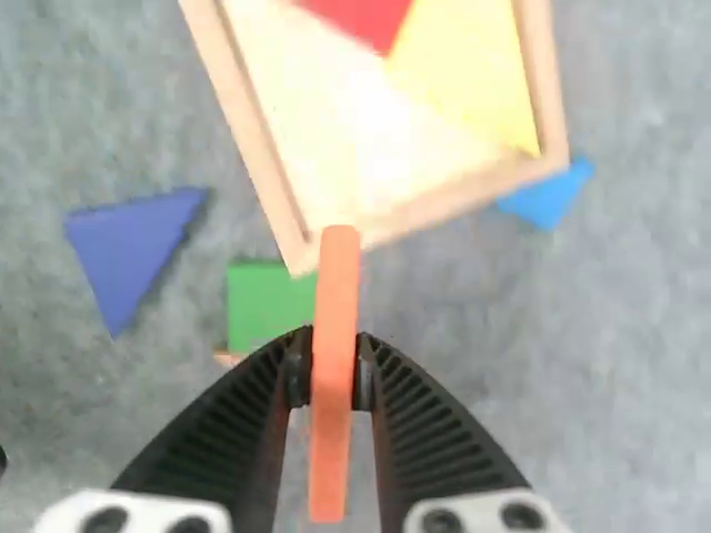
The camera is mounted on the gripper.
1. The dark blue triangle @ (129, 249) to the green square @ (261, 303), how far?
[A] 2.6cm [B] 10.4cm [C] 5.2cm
C
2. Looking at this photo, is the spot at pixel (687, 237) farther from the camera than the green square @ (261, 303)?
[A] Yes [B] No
A
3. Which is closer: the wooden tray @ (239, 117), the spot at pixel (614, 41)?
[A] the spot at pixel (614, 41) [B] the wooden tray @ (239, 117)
B
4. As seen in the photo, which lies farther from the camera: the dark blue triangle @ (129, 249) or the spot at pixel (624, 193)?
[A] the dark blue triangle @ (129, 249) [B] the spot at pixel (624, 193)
B
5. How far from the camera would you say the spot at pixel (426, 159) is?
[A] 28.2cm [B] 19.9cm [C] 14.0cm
B
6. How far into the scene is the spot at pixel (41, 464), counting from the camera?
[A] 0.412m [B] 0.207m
B
